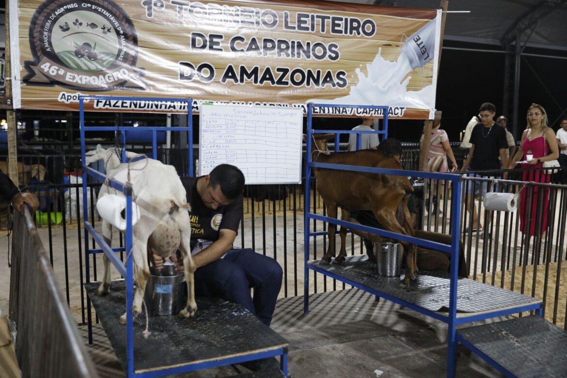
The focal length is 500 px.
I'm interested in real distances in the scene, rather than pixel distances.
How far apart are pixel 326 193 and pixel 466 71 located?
69.7 feet

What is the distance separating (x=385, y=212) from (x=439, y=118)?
2.91m

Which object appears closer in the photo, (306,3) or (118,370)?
(118,370)

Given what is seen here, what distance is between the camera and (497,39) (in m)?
19.0

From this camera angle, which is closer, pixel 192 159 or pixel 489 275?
pixel 192 159

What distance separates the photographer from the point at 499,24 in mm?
18188

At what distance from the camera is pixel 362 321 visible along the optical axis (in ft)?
15.3

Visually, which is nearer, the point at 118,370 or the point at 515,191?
the point at 118,370

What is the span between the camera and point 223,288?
3547mm

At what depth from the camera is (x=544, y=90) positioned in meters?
23.4

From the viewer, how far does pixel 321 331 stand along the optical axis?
14.5 feet

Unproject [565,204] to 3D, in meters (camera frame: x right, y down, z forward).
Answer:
(2.82, 0.15, 5.02)

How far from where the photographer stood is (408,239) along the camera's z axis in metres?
3.69

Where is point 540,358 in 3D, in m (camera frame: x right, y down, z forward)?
(1.63, 1.07, 3.18)

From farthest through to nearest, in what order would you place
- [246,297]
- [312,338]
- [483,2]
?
1. [483,2]
2. [312,338]
3. [246,297]

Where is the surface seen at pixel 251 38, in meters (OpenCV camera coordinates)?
(-0.33, -1.55, 5.16)

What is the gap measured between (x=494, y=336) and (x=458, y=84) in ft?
73.1

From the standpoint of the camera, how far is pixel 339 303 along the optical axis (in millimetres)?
5188

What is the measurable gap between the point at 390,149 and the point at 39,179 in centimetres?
790

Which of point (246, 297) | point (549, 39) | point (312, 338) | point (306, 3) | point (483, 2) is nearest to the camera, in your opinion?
point (246, 297)

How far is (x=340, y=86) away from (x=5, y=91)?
331 centimetres

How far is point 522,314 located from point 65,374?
464cm

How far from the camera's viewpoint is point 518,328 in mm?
3537
